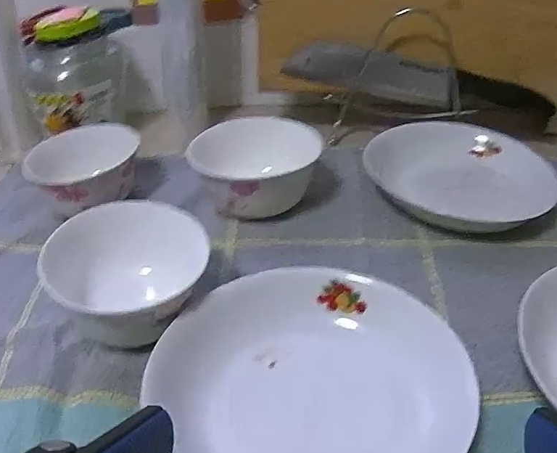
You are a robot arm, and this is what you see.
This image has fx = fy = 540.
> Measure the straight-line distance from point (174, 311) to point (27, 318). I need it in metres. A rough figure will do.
0.13 m
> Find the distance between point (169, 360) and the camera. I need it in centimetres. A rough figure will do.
30 cm
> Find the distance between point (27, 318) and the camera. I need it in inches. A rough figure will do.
14 in
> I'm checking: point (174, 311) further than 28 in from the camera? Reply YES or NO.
NO
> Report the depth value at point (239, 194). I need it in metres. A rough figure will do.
0.42 m
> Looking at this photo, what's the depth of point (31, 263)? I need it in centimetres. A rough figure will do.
41 cm
